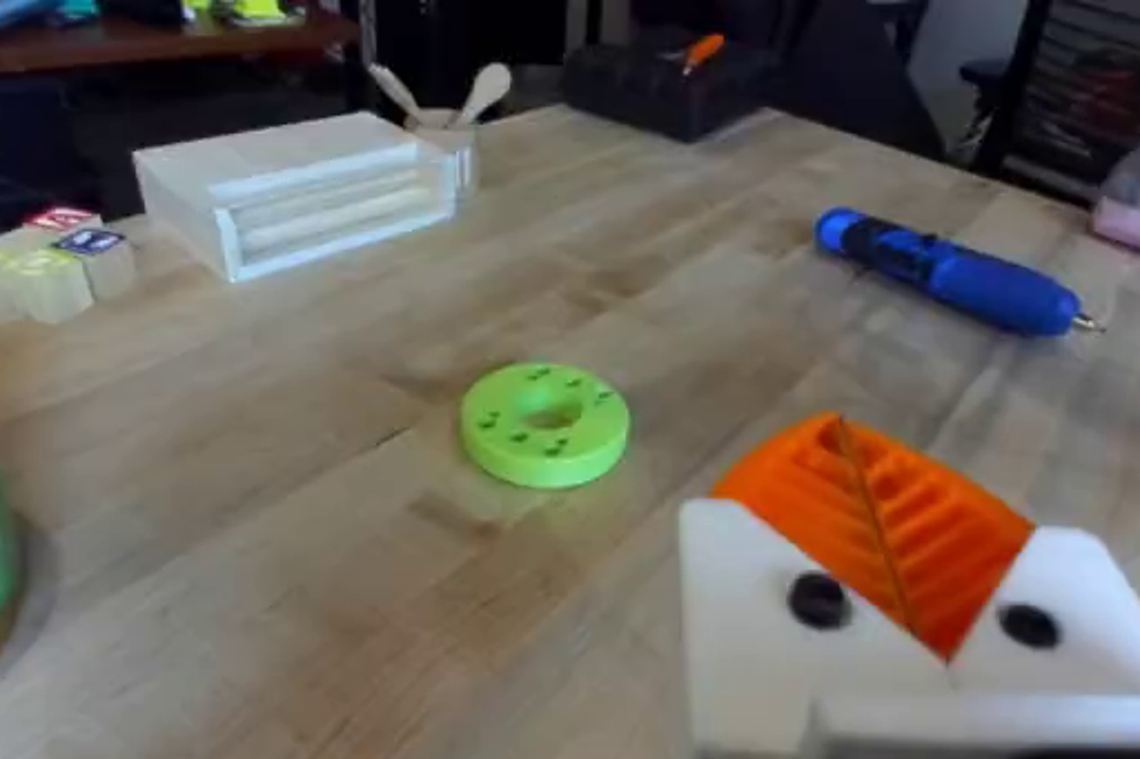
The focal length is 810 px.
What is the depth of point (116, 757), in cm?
28.1
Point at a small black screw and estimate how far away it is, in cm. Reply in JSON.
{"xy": [818, 602], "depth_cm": 11.0}
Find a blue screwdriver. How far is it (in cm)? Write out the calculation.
Location: (1011, 297)
Opposite edges: (815, 231), (1100, 326)
Size in the image = sqrt((1100 - 815)^2 + (326 - 231)^2) = 300 px
Real size ≈ 23.6 cm
Distance = focal length * real size / size in the image = 810 * 23.6 / 300 = 63.7 cm
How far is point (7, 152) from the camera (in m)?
1.27
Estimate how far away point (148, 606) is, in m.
0.33
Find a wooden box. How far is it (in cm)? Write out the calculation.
Location: (274, 196)
Opposite edges: (154, 221), (452, 170)
Size in the image = sqrt((452 - 154)^2 + (221 - 170)^2) = 302 px
Real size ≈ 21.3 cm
Distance = focal length * real size / size in the image = 810 * 21.3 / 302 = 57.1 cm
